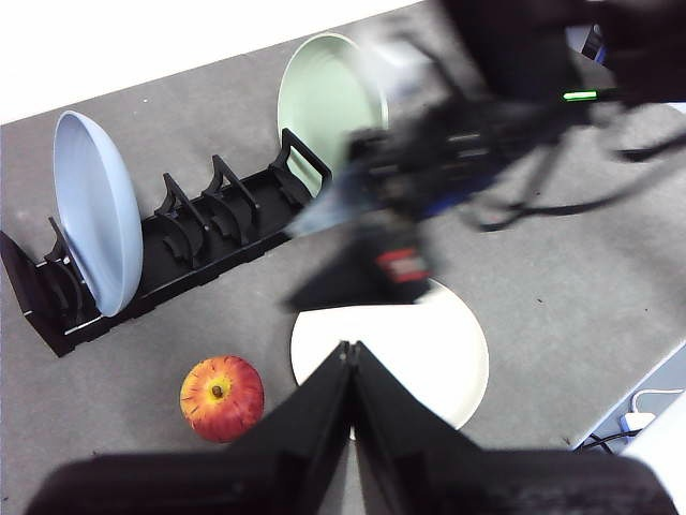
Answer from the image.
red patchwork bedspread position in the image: not visible
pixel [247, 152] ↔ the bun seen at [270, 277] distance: not in view
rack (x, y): [193, 241]
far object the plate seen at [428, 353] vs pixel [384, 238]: the plate seen at [428, 353]
